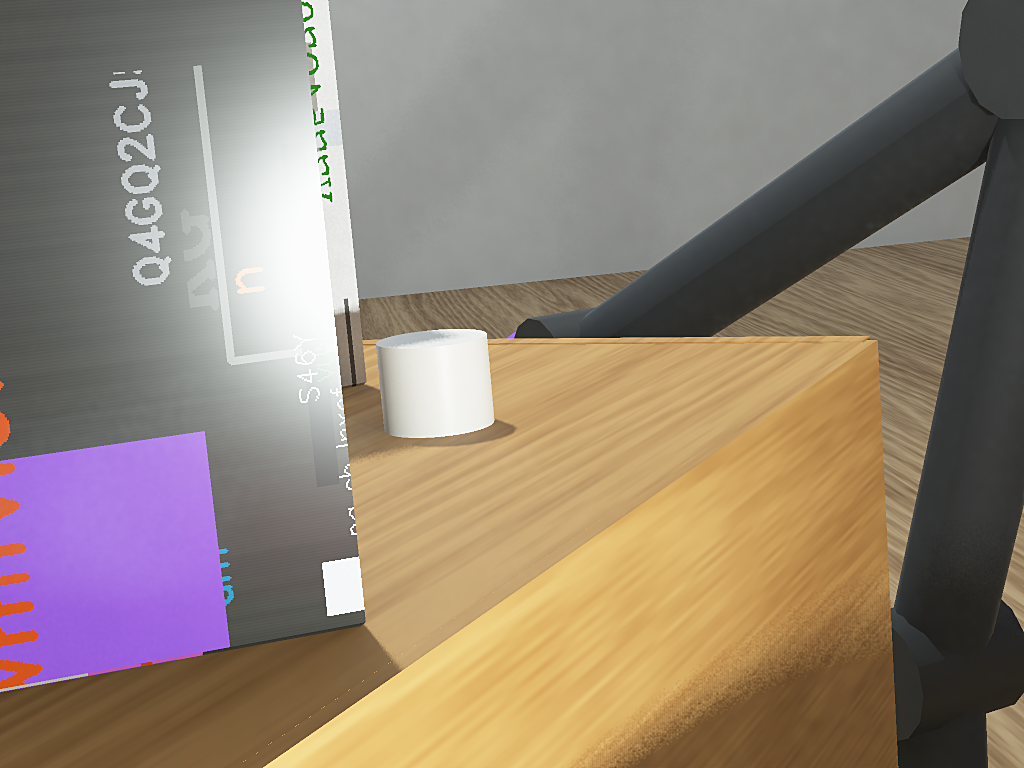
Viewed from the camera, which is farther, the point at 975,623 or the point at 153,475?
the point at 975,623

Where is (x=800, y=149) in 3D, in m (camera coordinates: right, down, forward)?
(0.539, -0.438, 3.340)

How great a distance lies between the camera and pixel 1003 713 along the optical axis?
42.37 inches

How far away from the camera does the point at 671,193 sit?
331.9cm

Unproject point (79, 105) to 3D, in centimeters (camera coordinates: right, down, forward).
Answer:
(-6.8, -4.4, 28.0)

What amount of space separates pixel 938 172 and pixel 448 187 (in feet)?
8.37

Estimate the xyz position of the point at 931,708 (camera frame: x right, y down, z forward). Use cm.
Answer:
(18.5, 14.3, 79.0)

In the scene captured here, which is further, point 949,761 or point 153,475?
point 949,761

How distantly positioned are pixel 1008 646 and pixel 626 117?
2.55 meters

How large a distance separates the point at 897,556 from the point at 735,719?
3.334 feet

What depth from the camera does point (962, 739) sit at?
0.81 meters

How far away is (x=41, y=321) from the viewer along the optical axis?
28.3cm

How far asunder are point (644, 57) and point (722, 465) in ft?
9.59

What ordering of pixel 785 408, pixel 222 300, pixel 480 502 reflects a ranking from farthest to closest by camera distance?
pixel 785 408 > pixel 480 502 > pixel 222 300

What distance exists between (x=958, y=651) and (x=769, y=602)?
0.38 meters

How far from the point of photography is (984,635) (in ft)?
2.61

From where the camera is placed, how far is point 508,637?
0.32m

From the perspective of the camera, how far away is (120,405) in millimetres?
288

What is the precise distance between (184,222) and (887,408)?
1733 mm

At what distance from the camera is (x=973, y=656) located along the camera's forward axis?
2.621ft

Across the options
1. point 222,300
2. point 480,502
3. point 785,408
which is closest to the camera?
point 222,300

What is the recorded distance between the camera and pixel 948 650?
31.27 inches
